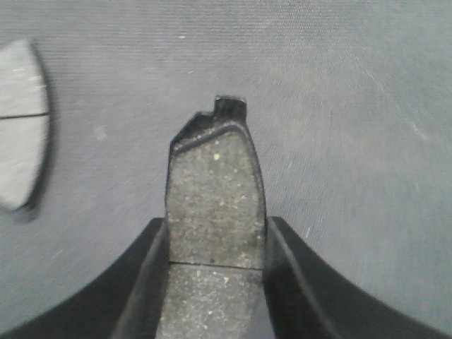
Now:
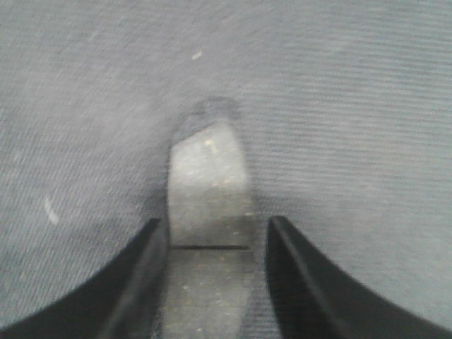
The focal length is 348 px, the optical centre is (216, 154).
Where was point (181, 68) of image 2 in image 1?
[173, 44]
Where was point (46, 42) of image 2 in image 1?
[95, 36]
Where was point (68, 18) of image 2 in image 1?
[107, 23]
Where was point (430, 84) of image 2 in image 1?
[322, 41]
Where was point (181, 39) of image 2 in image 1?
[171, 28]
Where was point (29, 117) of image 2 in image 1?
[87, 77]
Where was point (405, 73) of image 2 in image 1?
[306, 36]
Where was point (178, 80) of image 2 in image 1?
[171, 51]
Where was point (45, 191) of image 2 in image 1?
[98, 119]
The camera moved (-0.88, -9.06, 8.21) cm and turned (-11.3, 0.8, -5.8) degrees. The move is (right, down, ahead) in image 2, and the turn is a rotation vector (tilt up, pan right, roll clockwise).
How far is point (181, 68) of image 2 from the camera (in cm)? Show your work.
In image 1: (173, 44)
Lens distortion: small
Corrected for the turn = (173, 44) rotated by (11.3, -0.8, 5.8) degrees = (180, -42)
Parallax in y = -42 - 68 = -110 px
Pixels from centre = -42 - 154 = -196 px
Depth = (focal length * move down - pixels from centre * move ahead) / parallax = (348 * (-9.06) - (-196) * 8.21) / (-110) = (-3152.88 - (-1609.16)) / (-110) = -1543.72 / (-110) = 14.0 cm
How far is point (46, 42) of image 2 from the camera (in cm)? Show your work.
In image 1: (95, 36)
Lens distortion: small
Corrected for the turn = (95, 36) rotated by (11.3, -0.8, 5.8) degrees = (95, -62)
Parallax in y = -62 - 42 = -104 px
Pixels from centre = -62 - 154 = -216 px
Depth = (focal length * move down - pixels from centre * move ahead) / parallax = (348 * (-9.06) - (-216) * 8.21) / (-104) = (-3152.88 - (-1773.36)) / (-104) = -1379.52 / (-104) = 13.3 cm
